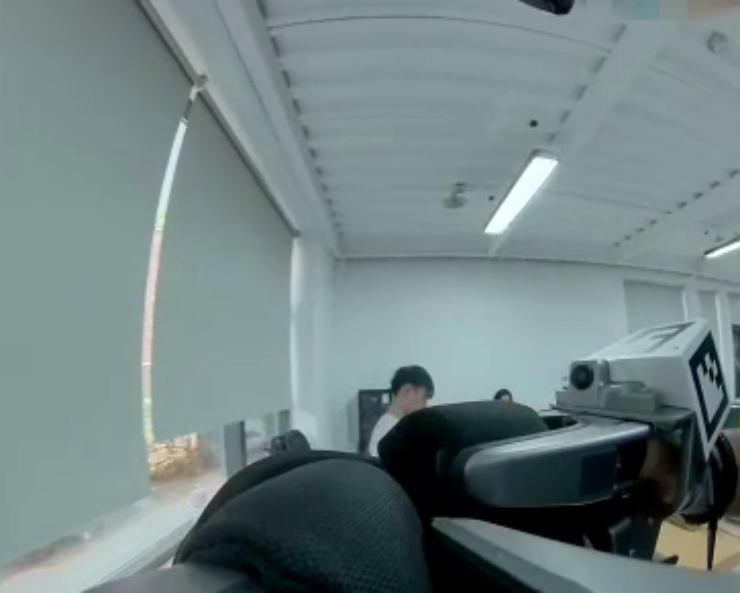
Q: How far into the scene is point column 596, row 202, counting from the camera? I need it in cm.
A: Estimated at 315.5cm.
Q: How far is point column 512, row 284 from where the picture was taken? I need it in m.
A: About 4.346m.
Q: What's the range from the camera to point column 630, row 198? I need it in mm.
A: I'd say 2932mm.
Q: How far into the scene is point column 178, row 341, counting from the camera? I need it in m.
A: 1.323m, roughly.
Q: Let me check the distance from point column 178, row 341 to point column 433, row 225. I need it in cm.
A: I get 341.3cm.
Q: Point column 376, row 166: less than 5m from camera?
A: Yes.
